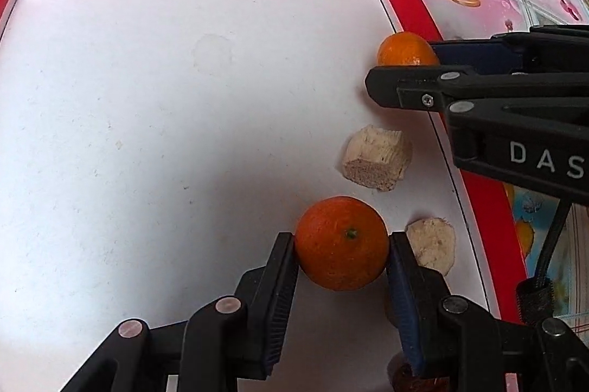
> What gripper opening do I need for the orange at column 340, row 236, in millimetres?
31 millimetres
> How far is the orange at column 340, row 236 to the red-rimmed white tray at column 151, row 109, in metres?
0.100 metres
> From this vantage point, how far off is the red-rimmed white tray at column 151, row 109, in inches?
5.1 inches
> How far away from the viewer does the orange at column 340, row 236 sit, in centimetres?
10.3 centimetres
